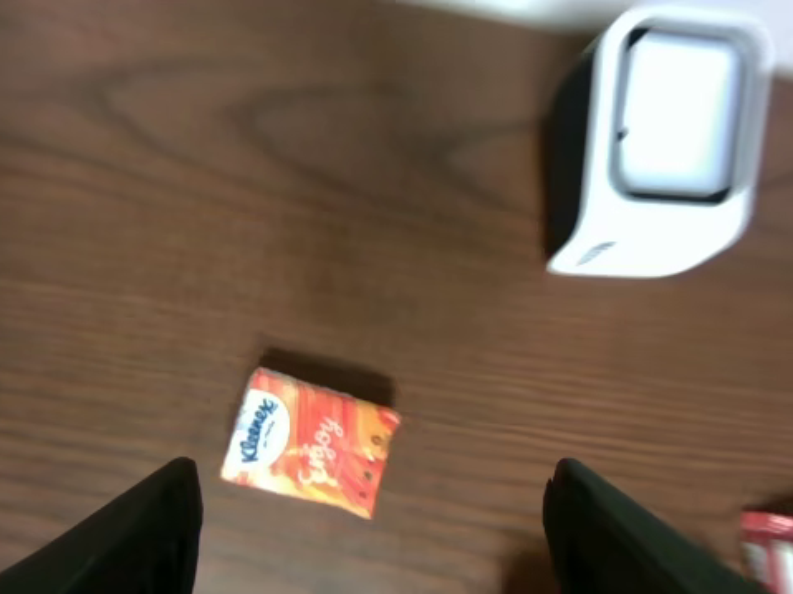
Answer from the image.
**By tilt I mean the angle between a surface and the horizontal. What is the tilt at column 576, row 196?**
83°

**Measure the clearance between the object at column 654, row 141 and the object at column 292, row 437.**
0.119 meters

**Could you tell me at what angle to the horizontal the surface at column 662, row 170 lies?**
18°

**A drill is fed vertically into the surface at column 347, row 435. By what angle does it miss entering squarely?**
14°

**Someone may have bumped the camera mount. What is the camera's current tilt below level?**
75°

